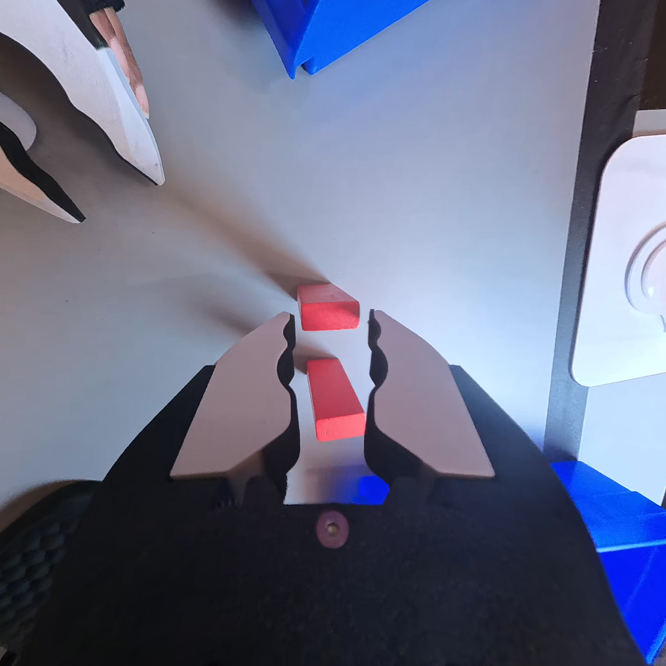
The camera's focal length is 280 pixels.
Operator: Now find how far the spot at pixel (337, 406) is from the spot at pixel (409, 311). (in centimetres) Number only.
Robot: 11.7
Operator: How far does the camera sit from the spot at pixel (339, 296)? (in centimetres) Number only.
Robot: 16.1
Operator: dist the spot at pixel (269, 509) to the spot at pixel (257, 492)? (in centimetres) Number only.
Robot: 0.7
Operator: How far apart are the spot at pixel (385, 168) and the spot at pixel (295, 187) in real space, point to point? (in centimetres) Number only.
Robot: 6.9
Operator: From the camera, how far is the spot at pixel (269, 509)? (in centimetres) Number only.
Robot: 5.2
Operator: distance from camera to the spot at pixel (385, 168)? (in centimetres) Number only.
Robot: 20.9
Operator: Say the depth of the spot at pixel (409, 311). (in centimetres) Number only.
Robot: 24.4
